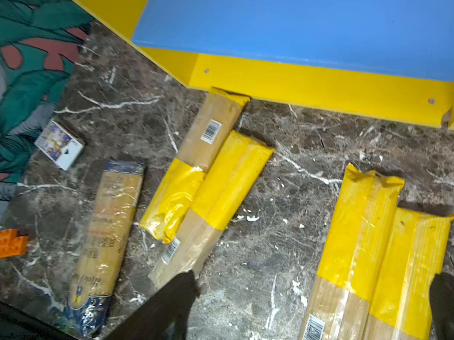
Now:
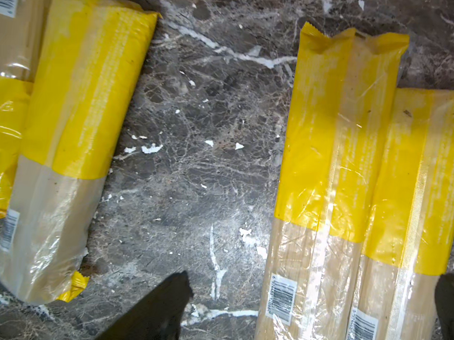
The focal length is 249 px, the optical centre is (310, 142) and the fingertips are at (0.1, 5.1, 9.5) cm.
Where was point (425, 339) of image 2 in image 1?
out of view
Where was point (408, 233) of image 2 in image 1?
[400, 302]
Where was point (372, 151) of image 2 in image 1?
[379, 242]
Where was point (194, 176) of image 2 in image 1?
[272, 239]
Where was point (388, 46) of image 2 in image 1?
[392, 184]
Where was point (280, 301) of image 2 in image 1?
[312, 336]
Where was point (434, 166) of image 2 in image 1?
[417, 259]
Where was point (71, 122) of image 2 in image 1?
[222, 196]
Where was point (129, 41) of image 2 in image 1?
[258, 161]
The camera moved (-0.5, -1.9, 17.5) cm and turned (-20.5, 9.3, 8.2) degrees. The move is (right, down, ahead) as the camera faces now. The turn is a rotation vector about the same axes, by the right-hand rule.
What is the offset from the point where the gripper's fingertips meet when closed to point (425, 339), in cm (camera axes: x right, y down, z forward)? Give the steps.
Match in image 1: out of view, so can't triangulate
Estimated depth ~ 21.4 cm
Right of the camera ~ 9.9 cm
Down from the camera ~ 15.8 cm
From the fingertips = (right, down, depth) - fingertips = (9.9, 15.8, 21.4) - (0.1, 5.1, 9.5) = (9.8, 10.7, 11.9) cm
Is that point where the fingertips would close? no
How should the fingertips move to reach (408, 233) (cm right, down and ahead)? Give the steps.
Match in image 1: (400, 302)
Lens distortion: small, but non-square pixels can throw off triangulation
Estimated depth ~ 20.6 cm
Right of the camera ~ 8.1 cm
Down from the camera ~ 7.1 cm
From the fingertips = (right, down, depth) - fingertips = (8.1, 7.1, 20.6) - (0.1, 5.1, 9.5) = (8.0, 2.0, 11.1) cm
Is that point where the fingertips would close? no
